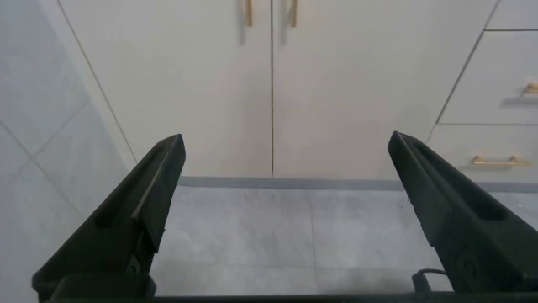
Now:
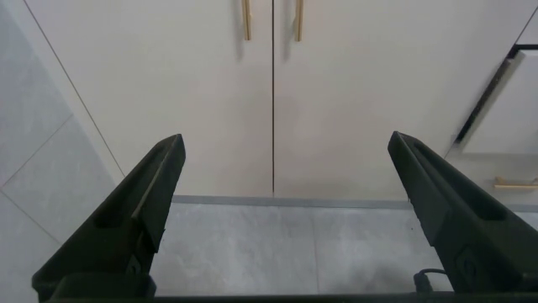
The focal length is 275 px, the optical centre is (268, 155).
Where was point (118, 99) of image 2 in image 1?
[132, 82]
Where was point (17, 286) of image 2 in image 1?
[44, 247]
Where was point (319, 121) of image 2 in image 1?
[313, 102]
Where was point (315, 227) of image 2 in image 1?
[312, 207]
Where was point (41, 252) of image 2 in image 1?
[63, 220]
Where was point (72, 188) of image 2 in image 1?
[89, 165]
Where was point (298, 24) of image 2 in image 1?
[294, 12]
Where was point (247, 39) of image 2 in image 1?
[249, 25]
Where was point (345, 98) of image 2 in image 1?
[337, 79]
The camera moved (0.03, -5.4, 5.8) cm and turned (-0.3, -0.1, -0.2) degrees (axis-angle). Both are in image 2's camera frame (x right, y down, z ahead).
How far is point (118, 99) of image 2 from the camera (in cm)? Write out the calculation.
Same point in image 1: (132, 82)
Lens distortion: small
With the camera's turn undone = (132, 82) rotated by (0.3, 0.1, 0.2) degrees = (133, 80)
Disparity in y = 80 - 99 = -19 px
Pixels from centre = 80 - 155 = -75 px
Depth = (focal length * move down - pixels from centre * move ahead) / disparity = (275 * (-5.4) - (-75) * 5.8) / (-19) = (-1485 - (-435)) / (-19) = -1050 / (-19) = 55.3 cm
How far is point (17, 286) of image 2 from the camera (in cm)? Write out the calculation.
Same point in image 1: (44, 247)
Lens distortion: small
With the camera's turn undone = (44, 247) rotated by (0.3, 0.1, 0.2) degrees = (45, 244)
Disparity in y = 244 - 286 = -42 px
Pixels from centre = 244 - 155 = 89 px
Depth = (focal length * move down - pixels from centre * move ahead) / disparity = (275 * (-5.4) - 89 * 5.8) / (-42) = (-1485 - 516.2) / (-42) = -2001.2 / (-42) = 47.6 cm
